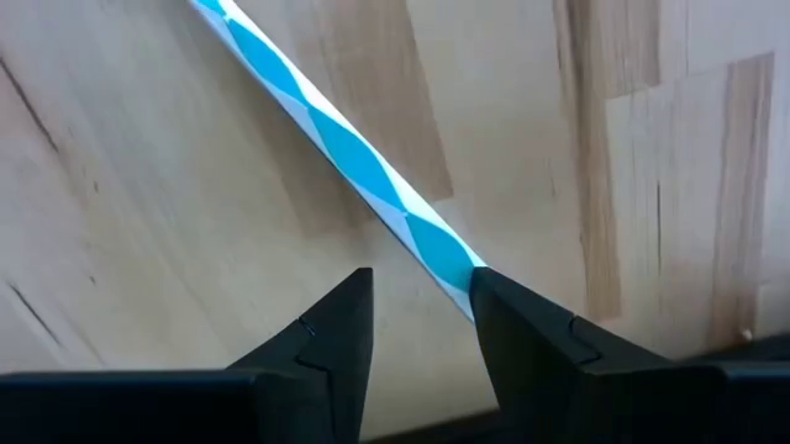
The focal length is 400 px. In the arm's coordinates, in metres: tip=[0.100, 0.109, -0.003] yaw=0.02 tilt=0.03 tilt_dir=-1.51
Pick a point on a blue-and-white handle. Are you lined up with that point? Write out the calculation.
Blue-and-white handle: pixel (346, 141)
Going straight down, the gripper lands at: (428, 269)
Offset right in the image ≈ -0.021 m
Offset up in the image ≈ 0.040 m
Image right, in the arm's axes = (cos(yaw), sin(yaw)) = (cos(0.02), sin(0.02)) = (1.000, 0.020)
Image up, in the arm's axes = (-sin(yaw), cos(yaw)) = (-0.020, 1.000)
Move = offset right * image right + offset up * image up = -0.021 * (1.000, 0.020) + 0.040 * (-0.020, 1.000) = (-0.022, 0.040) m
Target = tip + move = (0.100, 0.109) + (-0.022, 0.040) = (0.078, 0.149) m
Length of the move = sqrt((-0.022)^2 + 0.040^2) = 0.046 m
Lined up (within 0.02 m)? 0.046 >= 0.02, so no
